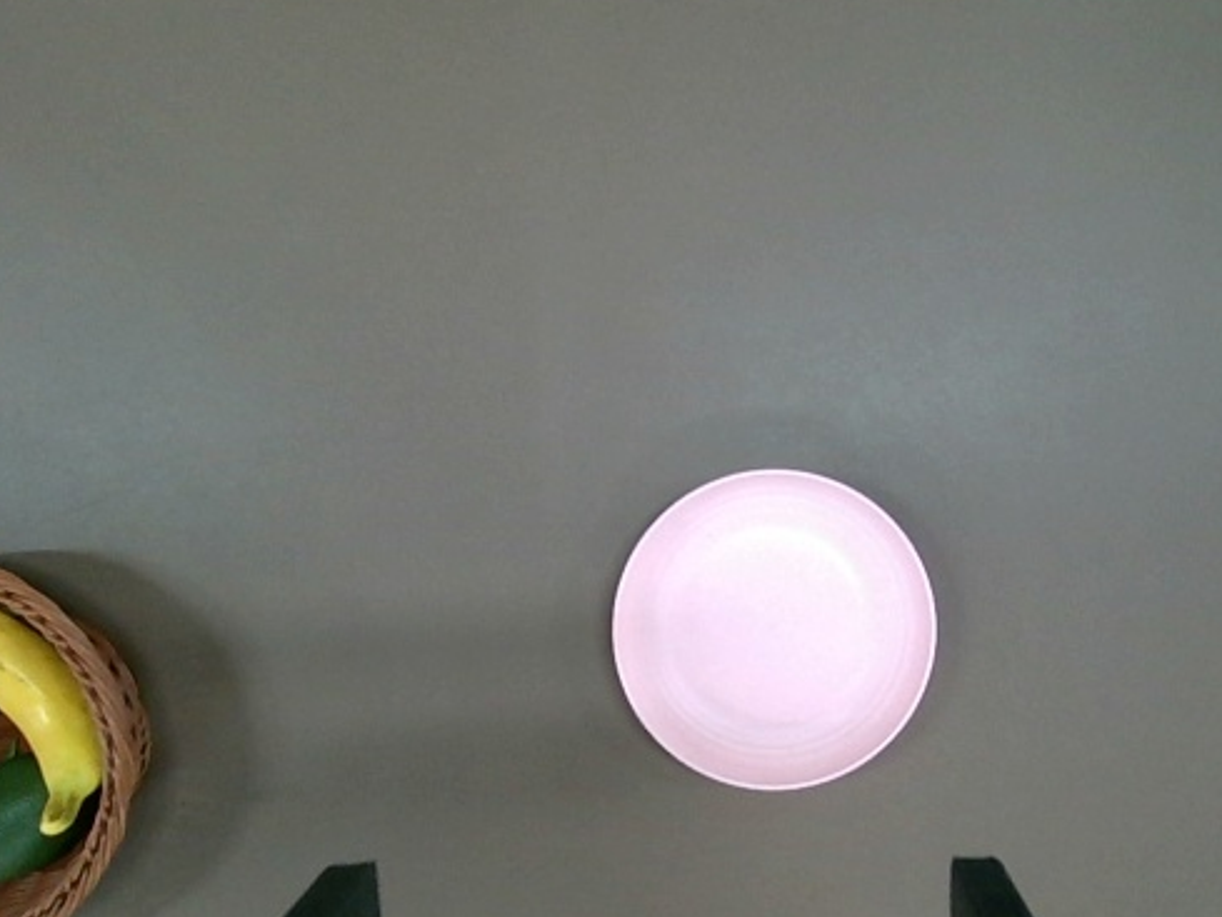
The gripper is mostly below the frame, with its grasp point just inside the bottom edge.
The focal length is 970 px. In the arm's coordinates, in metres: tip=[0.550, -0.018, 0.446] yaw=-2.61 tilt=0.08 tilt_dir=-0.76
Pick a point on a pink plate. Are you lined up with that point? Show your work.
Pink plate: at (775, 633)
Going straight down, the gripper lands at: (723, 595)
Offset right in the image ≈ 0.032 m
Offset up in the image ≈ -0.024 m
Image right, in the arm's axes = (cos(yaw), sin(yaw)) = (cos(-2.61), sin(-2.61)) = (-0.862, -0.507)
Image up, in the arm's axes = (-sin(yaw), cos(yaw)) = (0.507, -0.862)
Move = offset right × image right + offset up × image up = 0.032 × (-0.862, -0.507) + (-0.024) × (0.507, -0.862) = (-0.040, 0.004) m
Target = tip + move = (0.550, -0.018) + (-0.040, 0.004) = (0.510, -0.014) m
Length of the move = √((-0.040)² + 0.004²) = 0.040 m
Lined up (within 0.02 m)? 0.040 ≥ 0.02, so no
